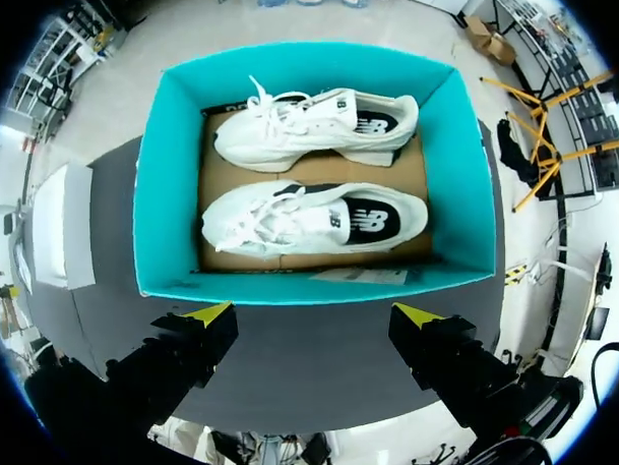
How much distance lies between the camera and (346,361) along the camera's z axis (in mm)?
337

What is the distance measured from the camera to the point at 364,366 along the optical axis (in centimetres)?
33.8

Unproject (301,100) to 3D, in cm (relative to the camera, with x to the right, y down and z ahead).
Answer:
(-1.2, -18.1, 25.5)

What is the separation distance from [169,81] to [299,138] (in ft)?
0.681

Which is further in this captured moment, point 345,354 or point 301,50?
point 345,354

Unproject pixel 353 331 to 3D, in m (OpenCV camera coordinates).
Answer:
(0.074, 0.169, 0.337)

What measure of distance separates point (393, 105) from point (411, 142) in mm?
109

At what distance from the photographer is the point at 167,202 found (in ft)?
0.776

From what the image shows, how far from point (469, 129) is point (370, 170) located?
172 millimetres

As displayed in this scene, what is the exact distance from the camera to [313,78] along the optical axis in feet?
0.827

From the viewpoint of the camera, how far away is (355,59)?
0.674 feet

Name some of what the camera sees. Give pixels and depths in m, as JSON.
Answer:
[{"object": "brown cardboard liner", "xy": [313, 174], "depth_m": 0.329}]

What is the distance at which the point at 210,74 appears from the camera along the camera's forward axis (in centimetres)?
21.5

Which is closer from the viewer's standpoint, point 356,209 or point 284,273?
point 356,209

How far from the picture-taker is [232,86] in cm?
25.5

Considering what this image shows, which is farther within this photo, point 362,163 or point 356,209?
point 362,163

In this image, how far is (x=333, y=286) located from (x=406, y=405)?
0.421m

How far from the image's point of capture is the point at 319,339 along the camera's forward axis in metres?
0.336
